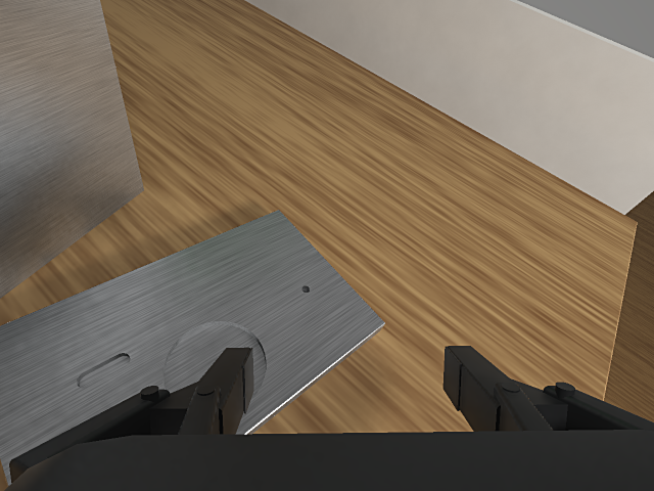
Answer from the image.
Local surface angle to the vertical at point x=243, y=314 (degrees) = 90
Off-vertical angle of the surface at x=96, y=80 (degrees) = 0
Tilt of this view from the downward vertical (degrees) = 42
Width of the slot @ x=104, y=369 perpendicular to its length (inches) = 0.3
